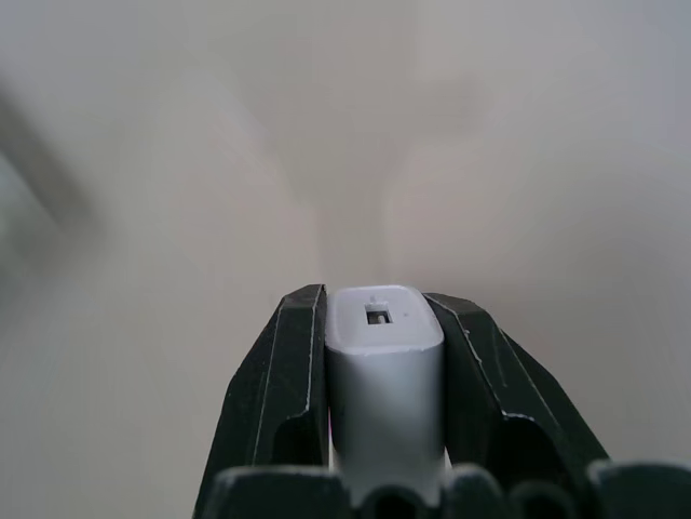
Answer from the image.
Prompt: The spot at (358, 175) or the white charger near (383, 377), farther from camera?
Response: The spot at (358, 175).

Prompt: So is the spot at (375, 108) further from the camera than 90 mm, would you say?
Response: Yes.

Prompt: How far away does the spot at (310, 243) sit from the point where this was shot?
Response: Approximately 164 mm.

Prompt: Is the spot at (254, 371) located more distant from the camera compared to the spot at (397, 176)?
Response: No.

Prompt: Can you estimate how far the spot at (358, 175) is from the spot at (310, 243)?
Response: Approximately 32 mm.

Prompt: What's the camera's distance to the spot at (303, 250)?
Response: Approximately 164 mm.

